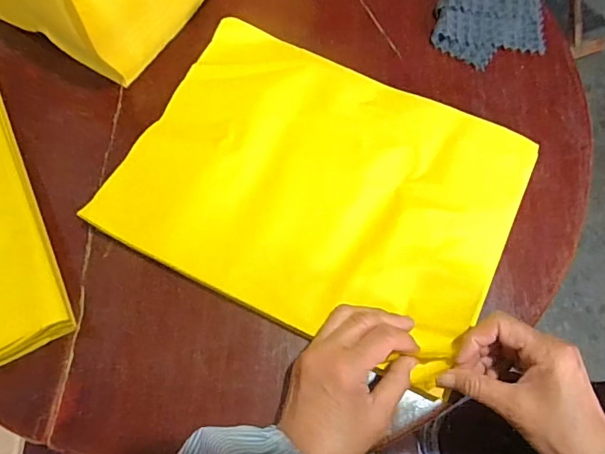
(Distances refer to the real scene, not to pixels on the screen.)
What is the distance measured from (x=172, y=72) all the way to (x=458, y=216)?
1.183 ft

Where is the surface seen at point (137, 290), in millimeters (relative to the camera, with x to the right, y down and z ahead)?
(-151, 59, 425)

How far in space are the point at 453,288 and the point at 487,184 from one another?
4.47 inches

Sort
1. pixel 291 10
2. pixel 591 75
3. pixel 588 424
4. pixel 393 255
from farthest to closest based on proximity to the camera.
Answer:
1. pixel 591 75
2. pixel 291 10
3. pixel 393 255
4. pixel 588 424

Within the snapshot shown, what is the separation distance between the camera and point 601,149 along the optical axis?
1.079 meters

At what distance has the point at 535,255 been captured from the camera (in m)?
0.426

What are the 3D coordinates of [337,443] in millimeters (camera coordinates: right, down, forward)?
(25, 152, 313)

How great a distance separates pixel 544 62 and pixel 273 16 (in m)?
0.319

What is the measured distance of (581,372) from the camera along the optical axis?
1.031ft

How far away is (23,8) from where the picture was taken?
0.504 m

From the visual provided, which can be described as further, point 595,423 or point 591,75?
point 591,75

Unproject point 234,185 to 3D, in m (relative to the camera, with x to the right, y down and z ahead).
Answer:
(-0.064, -0.039, 0.439)

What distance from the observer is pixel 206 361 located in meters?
0.403

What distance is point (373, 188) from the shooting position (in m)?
0.436

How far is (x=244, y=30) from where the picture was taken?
501mm

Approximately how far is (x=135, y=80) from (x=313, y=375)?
1.261 ft

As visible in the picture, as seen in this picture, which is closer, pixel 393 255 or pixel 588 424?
pixel 588 424

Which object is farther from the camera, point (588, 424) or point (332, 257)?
point (332, 257)

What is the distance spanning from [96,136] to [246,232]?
205mm

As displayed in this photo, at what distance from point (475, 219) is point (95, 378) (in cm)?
36.9

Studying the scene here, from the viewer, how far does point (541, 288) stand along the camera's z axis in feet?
1.357

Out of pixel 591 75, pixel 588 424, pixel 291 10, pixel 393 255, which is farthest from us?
pixel 591 75

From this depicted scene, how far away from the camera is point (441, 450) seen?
24.75 inches
